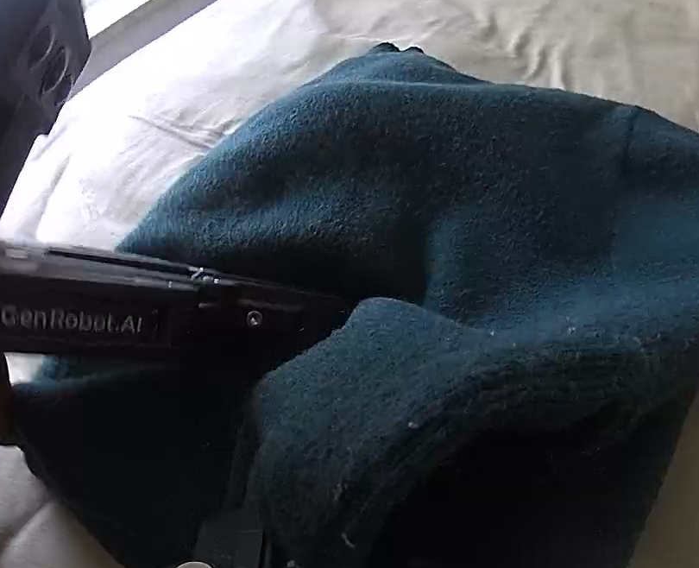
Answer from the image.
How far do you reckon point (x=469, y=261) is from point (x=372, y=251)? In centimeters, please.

About 2.9 centimeters, straight-line.

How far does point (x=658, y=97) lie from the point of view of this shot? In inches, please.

It's about 11.7 inches away.

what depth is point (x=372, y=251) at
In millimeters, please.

It's 159 millimeters away.

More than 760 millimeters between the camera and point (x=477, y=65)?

no

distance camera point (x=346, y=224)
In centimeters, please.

Estimated at 16.3 centimeters.

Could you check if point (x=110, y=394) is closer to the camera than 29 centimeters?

yes

